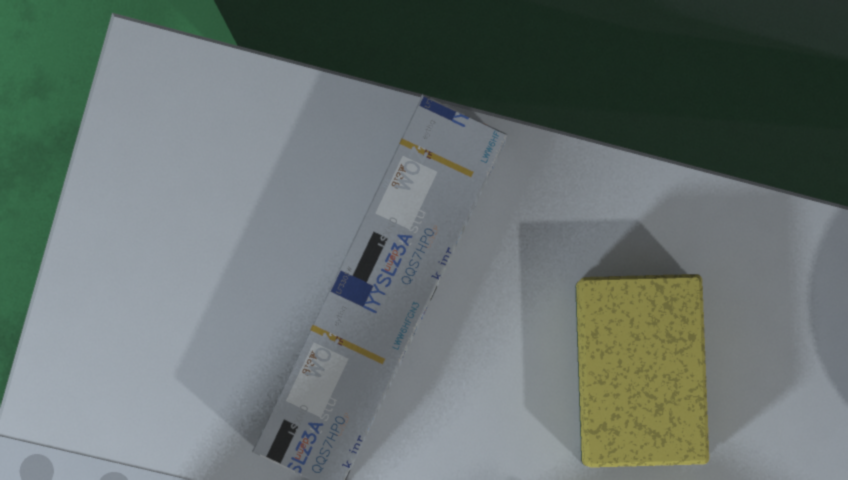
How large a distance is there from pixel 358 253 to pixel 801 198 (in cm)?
22.8

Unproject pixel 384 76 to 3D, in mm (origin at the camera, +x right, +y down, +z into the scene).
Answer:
(-30, -124, 1565)

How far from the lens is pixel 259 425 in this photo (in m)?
1.032

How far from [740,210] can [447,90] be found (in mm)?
539

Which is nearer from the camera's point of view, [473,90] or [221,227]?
[221,227]

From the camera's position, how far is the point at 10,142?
1892mm

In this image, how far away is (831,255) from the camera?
1038 mm

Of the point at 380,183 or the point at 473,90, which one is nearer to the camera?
the point at 380,183

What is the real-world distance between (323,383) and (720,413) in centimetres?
20.1

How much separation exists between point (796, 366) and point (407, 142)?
0.226 meters

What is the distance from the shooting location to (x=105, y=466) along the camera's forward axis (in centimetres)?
103.0

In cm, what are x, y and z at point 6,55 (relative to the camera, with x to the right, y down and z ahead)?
(-38.5, -17.0, 189.9)

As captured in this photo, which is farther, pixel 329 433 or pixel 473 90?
pixel 473 90

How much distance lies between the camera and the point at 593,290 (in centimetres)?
100.6

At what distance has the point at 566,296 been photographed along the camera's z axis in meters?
1.037

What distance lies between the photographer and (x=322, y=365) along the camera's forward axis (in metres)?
0.995

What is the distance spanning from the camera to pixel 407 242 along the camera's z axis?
1000mm
